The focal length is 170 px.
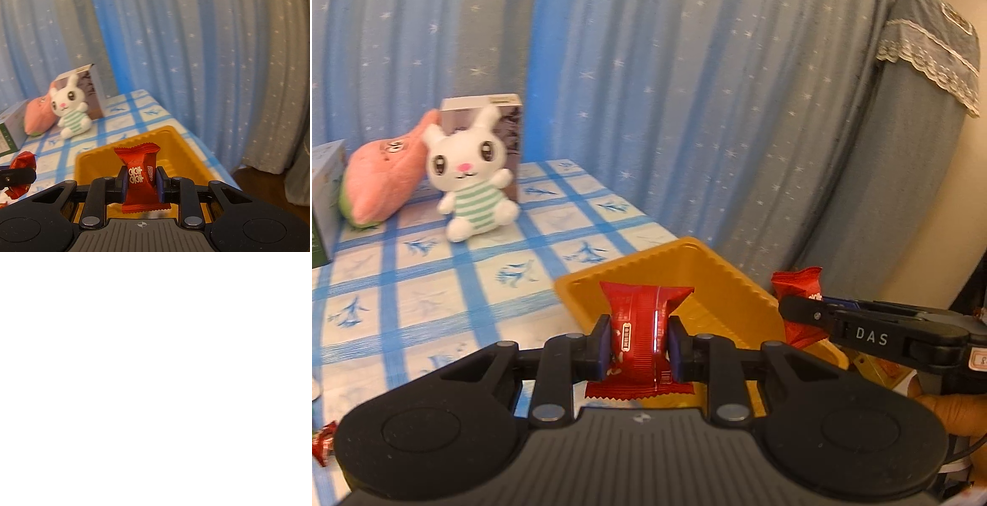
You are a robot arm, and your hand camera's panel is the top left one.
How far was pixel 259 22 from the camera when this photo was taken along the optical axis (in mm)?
626

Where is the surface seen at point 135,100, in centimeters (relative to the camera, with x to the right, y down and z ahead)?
(-7.4, -10.3, 68.8)

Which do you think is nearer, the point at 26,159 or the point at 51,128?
the point at 26,159

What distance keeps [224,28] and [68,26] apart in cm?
67.4

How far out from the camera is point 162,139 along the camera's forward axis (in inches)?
14.44

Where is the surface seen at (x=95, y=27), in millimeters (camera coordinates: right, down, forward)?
(-243, -415, 621)

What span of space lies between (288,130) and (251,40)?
1.988 feet

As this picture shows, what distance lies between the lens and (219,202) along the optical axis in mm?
68

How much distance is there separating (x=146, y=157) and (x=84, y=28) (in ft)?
2.257

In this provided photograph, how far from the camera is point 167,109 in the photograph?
84.0 centimetres

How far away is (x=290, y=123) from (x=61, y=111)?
1.190m

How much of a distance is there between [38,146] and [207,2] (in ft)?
2.853

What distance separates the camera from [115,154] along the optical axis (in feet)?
1.144

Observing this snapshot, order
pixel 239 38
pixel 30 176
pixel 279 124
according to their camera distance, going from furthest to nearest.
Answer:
1. pixel 279 124
2. pixel 239 38
3. pixel 30 176

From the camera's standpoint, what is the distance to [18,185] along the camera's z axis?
0.130 meters

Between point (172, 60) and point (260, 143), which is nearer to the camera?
point (172, 60)

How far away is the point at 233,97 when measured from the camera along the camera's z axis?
833 mm

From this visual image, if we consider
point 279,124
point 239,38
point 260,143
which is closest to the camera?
point 239,38

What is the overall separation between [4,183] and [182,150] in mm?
274

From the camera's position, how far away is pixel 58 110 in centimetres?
48.5

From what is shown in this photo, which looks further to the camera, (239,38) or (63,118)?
(239,38)

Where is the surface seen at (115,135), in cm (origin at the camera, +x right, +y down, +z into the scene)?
(-11.0, 2.6, 49.0)

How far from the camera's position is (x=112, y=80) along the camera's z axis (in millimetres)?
760
